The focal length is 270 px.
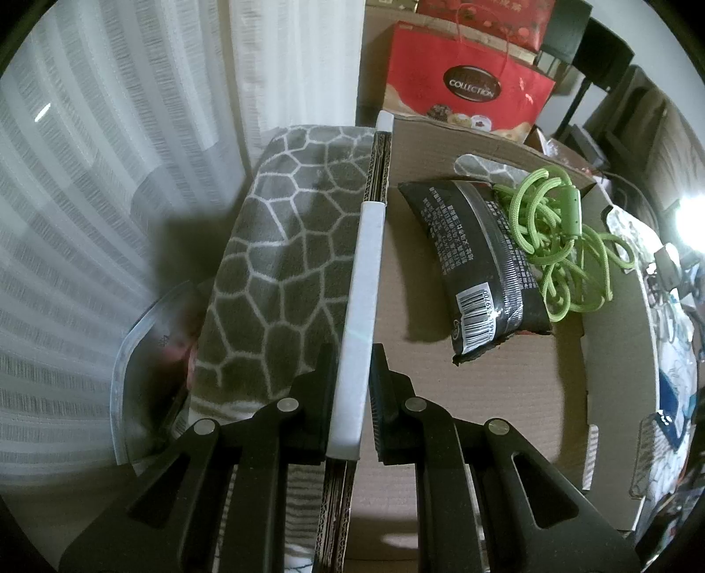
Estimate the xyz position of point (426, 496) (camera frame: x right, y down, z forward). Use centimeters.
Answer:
(1.7, 4.6, 4.4)

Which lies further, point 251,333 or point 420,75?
point 420,75

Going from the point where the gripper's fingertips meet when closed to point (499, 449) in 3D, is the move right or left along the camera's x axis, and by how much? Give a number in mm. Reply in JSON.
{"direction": "right", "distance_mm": 40}

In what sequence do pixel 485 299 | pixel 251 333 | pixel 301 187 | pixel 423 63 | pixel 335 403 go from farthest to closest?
pixel 423 63
pixel 301 187
pixel 251 333
pixel 485 299
pixel 335 403

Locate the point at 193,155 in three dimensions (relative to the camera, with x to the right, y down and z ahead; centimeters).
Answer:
(-15.2, -12.5, 21.1)

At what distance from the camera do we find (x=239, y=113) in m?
0.225

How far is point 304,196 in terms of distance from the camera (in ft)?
0.860

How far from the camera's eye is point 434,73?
362mm

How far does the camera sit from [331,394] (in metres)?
0.083

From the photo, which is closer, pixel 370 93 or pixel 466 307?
pixel 466 307

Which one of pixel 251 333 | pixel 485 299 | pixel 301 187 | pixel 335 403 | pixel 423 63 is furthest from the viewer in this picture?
pixel 423 63

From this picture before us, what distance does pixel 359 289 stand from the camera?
0.293ft

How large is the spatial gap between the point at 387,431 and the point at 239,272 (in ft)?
0.639

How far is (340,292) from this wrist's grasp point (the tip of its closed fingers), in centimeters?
9.5

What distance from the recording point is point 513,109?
0.392 meters

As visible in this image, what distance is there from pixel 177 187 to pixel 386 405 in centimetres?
28.7

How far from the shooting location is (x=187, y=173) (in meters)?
0.227

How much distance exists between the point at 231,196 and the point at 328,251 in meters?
0.145

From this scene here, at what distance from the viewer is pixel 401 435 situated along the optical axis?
0.069m

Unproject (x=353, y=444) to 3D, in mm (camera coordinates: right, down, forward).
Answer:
(1, 45, 68)

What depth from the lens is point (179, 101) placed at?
15.6 centimetres

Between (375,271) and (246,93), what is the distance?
0.261 meters

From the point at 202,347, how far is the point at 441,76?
1.783 ft

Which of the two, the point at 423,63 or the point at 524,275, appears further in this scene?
the point at 423,63

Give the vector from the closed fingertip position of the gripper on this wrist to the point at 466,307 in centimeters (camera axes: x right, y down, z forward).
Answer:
(6.9, -2.1, 2.1)

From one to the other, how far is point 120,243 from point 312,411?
28.7cm

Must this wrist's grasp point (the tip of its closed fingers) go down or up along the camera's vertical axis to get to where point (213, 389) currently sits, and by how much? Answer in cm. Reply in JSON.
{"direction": "down", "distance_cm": 4.9}
